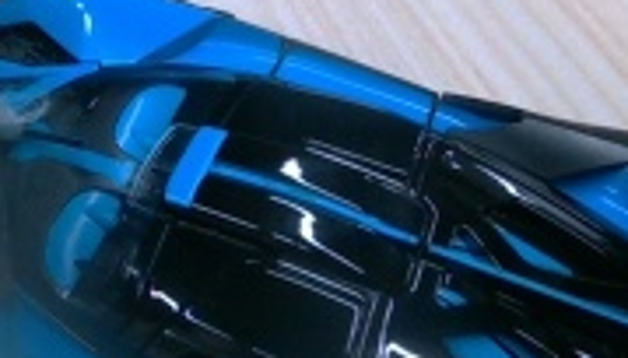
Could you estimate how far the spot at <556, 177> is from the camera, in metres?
0.102
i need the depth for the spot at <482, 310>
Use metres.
0.090
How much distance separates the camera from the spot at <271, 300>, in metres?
0.090
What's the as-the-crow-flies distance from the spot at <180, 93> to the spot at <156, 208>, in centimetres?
2.1
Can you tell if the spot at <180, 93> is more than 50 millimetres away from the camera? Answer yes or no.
yes
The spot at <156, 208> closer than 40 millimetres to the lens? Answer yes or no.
no
